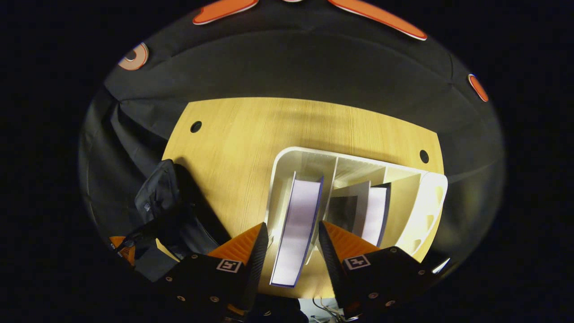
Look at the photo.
Prompt: How much deeper does pixel <181, 134> sit in the image than pixel <284, 258>?
Response: roughly 32.2 centimetres

Prompt: How far is pixel <180, 128> from where the picture was taken?
Response: roughly 46.7 centimetres

Prompt: Compare pixel <188, 220> with pixel <293, 216>: which one is closer to the camera?
Response: pixel <293, 216>

Prompt: If I'm looking through this camera, how far away is pixel <247, 254>?
Response: roughly 8.7 centimetres

Prompt: Could you estimate how far pixel <169, 190> is from the camera?
Response: roughly 30.9 centimetres

